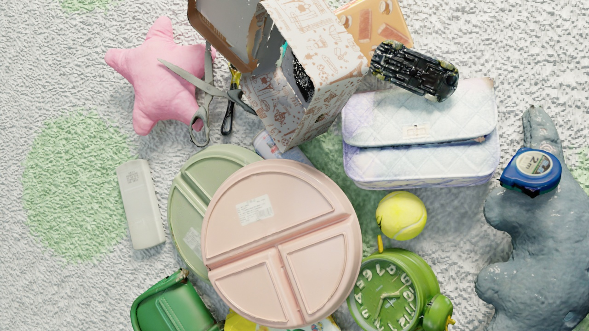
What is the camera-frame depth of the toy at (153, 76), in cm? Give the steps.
Edges: (149, 29), (188, 124)
Actual size parallel to the image plane ≈ 16.3 cm
Apparent size = √((188 − 149)² + (124 − 29)²) = 103 px
Focal length ≈ 420 px
Depth = focal length × actual size / apparent size = 420 × 16.3 / 103 = 66.5 cm
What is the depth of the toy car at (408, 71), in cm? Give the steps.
Edges: (373, 54), (456, 88)
Actual size parallel to the image plane ≈ 10.8 cm
Apparent size = √((456 − 373)² + (88 − 54)²) = 90 px
Depth = focal length × actual size / apparent size = 420 × 10.8 / 90 = 50.4 cm
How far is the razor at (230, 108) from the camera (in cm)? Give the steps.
Edges: (235, 67), (226, 135)
Actual size parallel to the image plane ≈ 10.8 cm
Apparent size = √((235 − 226)² + (135 − 67)²) = 69 px
Depth = focal length × actual size / apparent size = 420 × 10.8 / 69 = 65.7 cm
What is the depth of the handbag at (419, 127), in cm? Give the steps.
Edges: (341, 132), (497, 132)
Actual size parallel to the image plane ≈ 20.1 cm
Apparent size = 497 − 341 = 156 px
Depth = focal length × actual size / apparent size = 420 × 20.1 / 156 = 54.1 cm
